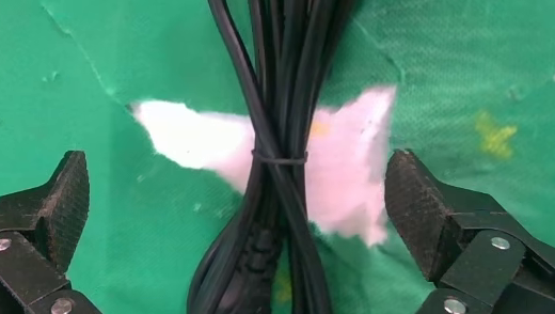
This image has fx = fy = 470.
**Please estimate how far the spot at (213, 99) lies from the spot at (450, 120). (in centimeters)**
9.3 cm

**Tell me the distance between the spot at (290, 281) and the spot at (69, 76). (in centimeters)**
14.2 cm

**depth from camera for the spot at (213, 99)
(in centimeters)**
20.1 cm

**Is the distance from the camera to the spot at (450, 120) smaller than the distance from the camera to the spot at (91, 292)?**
Yes

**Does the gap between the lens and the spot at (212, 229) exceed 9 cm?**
Yes

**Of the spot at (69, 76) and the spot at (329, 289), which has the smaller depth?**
The spot at (329, 289)

